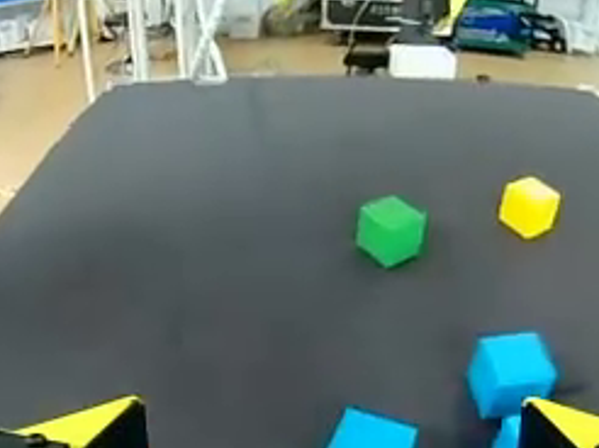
Would turning the camera right reduce the error in centring the yellow cube at (527,208)?
a) no
b) yes
b)
Placing cropped thumbnails of the green cube at (393,230) and the yellow cube at (527,208) side by side in their original left-to-right order, which would be at the right end, the green cube at (393,230) or the yellow cube at (527,208)?
a) the green cube
b) the yellow cube
b)
If the green cube at (393,230) were knocked straight sideways toward the closer of the photo's left and right edges, which edge would it head for, right or left?
a) right
b) left
a)
